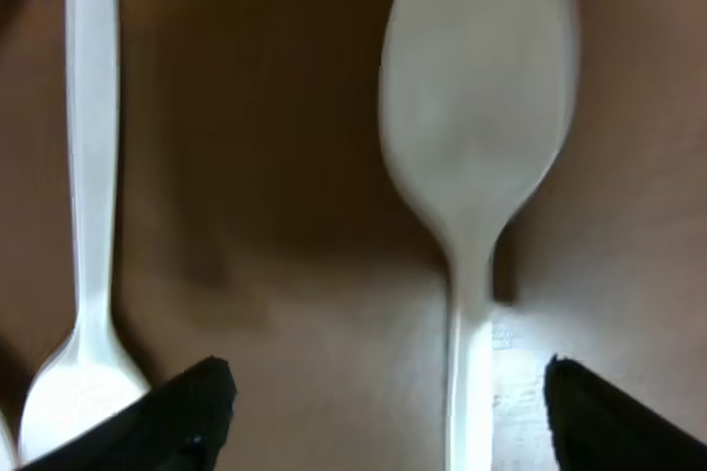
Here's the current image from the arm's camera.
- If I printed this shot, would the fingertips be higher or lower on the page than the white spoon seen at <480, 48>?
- In the shot, the fingertips appear lower than the white spoon seen at <480, 48>.
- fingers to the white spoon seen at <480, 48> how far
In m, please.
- 0.072 metres away.
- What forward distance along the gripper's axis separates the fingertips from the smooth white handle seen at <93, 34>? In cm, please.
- Estimated 3.6 centimetres.
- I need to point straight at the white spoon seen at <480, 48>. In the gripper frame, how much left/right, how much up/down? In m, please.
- The gripper should go 0.020 metres to the right and 0.065 metres up.
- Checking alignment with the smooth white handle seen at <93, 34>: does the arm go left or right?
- Hmm, left.
